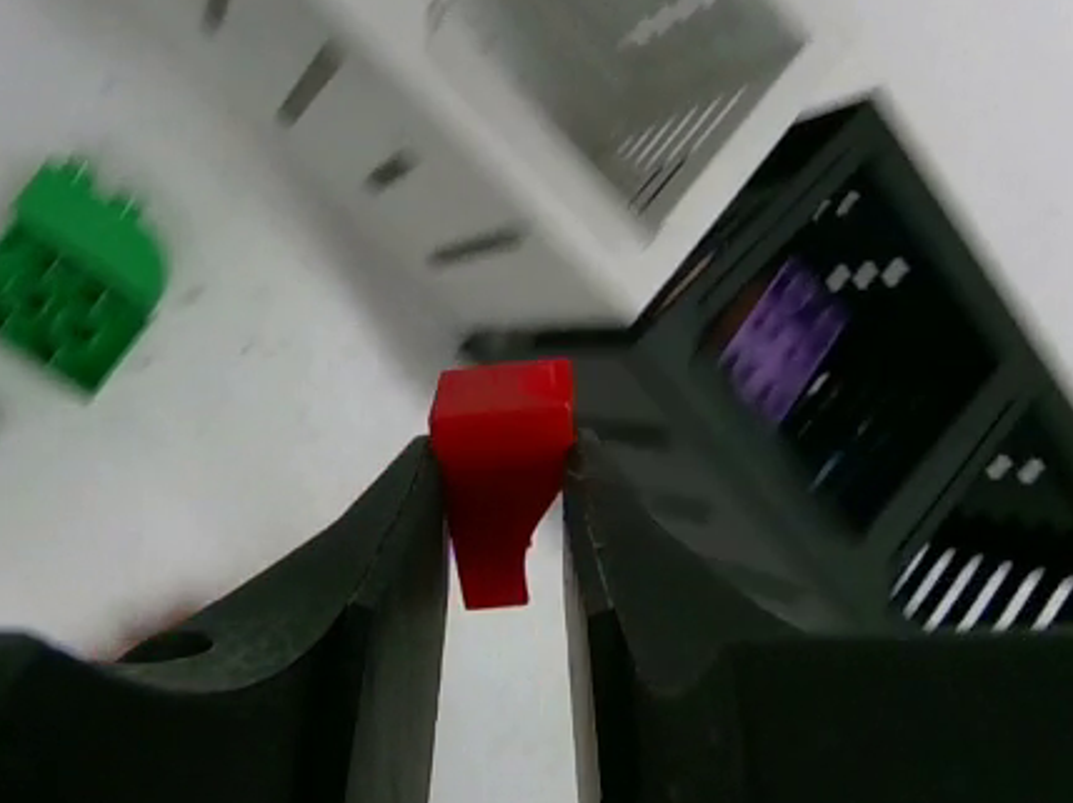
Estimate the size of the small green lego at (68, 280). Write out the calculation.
Actual span ≈ 5.3 cm
Endpoints: (23, 351), (124, 195)
Span in pixels = √((124 − 23)² + (351 − 195)²) = 186 px
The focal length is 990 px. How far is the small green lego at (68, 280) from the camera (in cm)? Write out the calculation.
Depth = focal length × actual span / span in pixels = 990 × 5.3 / 186 = 28.2 cm
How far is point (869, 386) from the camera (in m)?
0.323
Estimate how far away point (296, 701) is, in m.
0.075
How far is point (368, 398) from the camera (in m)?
0.344
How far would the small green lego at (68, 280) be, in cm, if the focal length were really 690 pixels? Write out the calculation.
Depth = focal length × actual span / span in pixels = 690 × 5.3 / 186 = 19.7 cm
